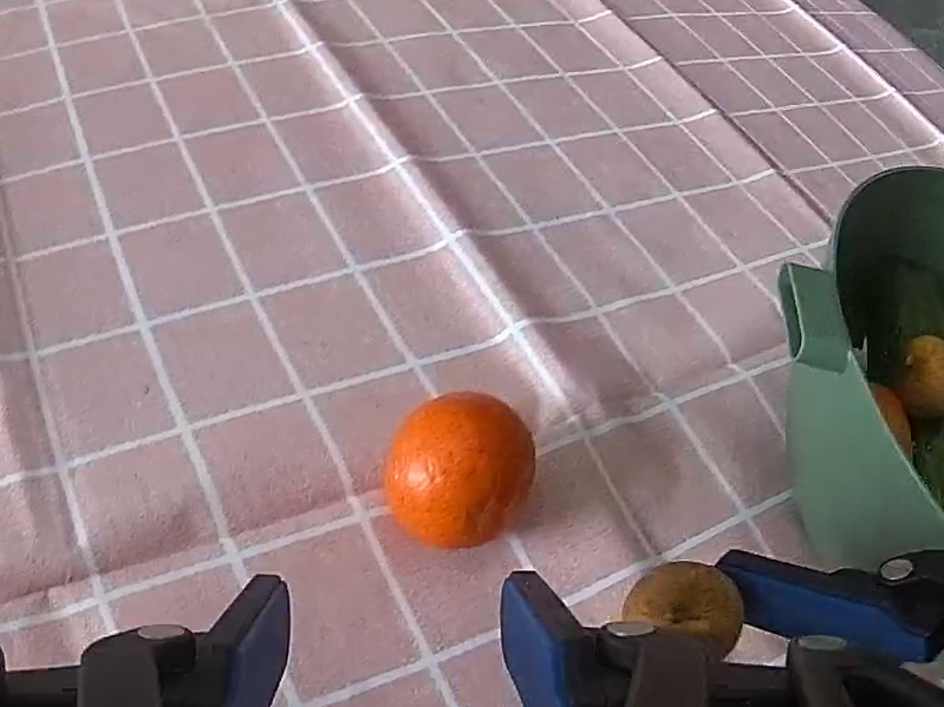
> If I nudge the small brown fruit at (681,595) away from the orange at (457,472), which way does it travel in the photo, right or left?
Right.
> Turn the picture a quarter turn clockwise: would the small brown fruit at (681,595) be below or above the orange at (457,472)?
Below.
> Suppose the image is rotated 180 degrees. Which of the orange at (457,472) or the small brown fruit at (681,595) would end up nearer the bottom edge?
The orange.
